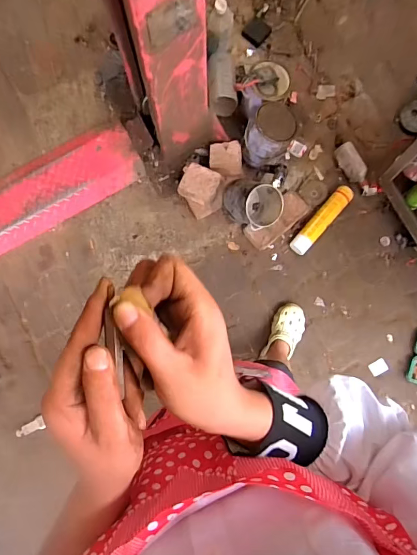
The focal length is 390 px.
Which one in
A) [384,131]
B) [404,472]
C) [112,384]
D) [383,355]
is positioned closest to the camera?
[112,384]

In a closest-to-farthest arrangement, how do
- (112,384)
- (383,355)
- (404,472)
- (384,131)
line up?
(112,384), (404,472), (383,355), (384,131)

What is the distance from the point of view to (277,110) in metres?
1.389

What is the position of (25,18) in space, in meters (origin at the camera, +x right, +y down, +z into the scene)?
(-0.731, -0.998, 1.710)

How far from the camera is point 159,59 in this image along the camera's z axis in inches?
42.45

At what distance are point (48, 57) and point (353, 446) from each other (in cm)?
184.4

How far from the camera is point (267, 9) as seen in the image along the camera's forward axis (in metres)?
1.684

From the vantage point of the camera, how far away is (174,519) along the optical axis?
9.59 inches

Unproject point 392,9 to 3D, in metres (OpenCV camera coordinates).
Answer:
(0.676, -0.962, 1.658)

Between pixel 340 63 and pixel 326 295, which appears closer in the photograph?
pixel 326 295

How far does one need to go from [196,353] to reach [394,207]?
1433 mm

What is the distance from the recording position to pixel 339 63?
1646 mm

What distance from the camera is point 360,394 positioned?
34.7cm

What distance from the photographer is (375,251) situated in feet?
4.980

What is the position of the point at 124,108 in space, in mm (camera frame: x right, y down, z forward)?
(-322, -619, 1597)

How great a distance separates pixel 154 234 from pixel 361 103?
0.901 m

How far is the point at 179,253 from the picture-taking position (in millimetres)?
1523

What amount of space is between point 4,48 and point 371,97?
1434mm

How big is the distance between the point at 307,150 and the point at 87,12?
1.021 metres

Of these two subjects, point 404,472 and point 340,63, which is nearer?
point 404,472

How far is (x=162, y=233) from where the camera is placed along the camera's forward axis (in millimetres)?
1536

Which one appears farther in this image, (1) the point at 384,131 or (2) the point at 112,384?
(1) the point at 384,131

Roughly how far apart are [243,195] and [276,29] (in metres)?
0.763
